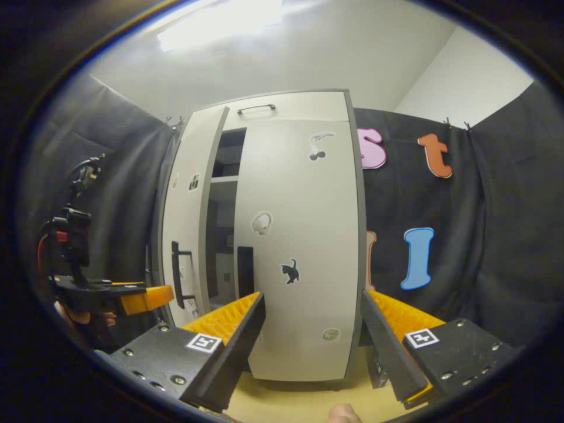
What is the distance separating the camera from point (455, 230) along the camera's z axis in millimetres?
580

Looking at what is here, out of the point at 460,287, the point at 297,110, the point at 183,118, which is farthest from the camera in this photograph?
the point at 183,118

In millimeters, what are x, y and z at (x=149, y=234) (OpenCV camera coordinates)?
(-701, 125, 811)

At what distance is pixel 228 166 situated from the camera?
29.33 inches

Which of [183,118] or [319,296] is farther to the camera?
[183,118]

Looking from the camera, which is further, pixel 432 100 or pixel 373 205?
pixel 432 100

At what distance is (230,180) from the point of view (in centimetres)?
47.6

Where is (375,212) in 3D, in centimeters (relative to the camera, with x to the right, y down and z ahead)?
(37.5, 0.3, 69.6)

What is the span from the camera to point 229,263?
0.699 m

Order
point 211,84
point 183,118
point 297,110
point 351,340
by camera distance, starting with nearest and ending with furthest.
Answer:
point 351,340
point 297,110
point 183,118
point 211,84

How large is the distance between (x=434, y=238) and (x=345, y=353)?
649 millimetres

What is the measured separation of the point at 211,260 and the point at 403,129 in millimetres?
1101

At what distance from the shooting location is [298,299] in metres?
0.374

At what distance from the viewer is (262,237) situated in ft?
1.335

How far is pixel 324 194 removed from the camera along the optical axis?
15.63 inches

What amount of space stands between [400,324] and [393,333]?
1.4 cm

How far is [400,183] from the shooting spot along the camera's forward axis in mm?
676

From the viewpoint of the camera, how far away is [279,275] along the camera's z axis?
389 mm

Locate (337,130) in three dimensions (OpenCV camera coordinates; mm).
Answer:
(132, -234, 419)

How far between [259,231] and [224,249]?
1.202ft

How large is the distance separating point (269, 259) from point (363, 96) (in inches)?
80.45

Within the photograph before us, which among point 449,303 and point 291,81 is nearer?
point 449,303

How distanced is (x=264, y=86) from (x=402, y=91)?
140.1cm
